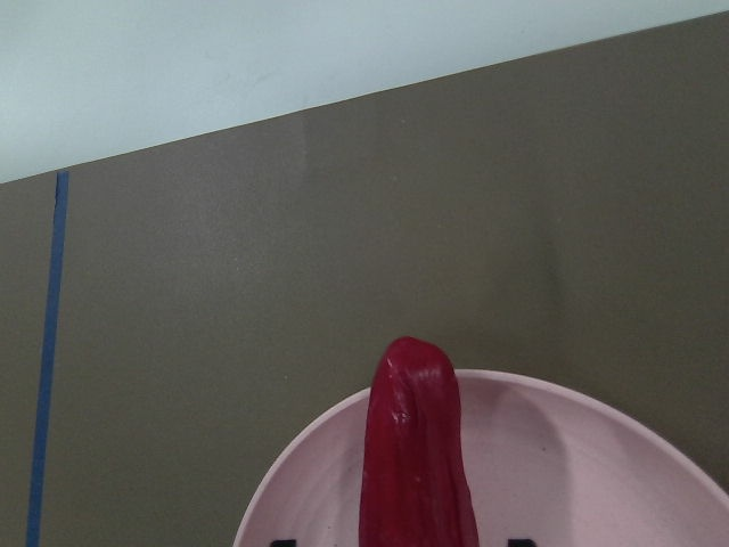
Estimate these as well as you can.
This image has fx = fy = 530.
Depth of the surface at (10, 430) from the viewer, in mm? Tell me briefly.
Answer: From the lens, the surface at (10, 430) is about 319 millimetres away.
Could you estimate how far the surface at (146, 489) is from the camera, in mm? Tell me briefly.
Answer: The surface at (146, 489) is at a depth of 275 millimetres.
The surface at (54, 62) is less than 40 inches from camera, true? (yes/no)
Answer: yes
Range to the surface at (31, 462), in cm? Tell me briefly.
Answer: Looking through the camera, the surface at (31, 462) is about 30.8 centimetres away.
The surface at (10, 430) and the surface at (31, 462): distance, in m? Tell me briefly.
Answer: As the crow flies, the surface at (10, 430) to the surface at (31, 462) is 0.027 metres.
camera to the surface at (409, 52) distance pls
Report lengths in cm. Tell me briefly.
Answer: Measured from the camera, the surface at (409, 52) is 36.6 centimetres away.
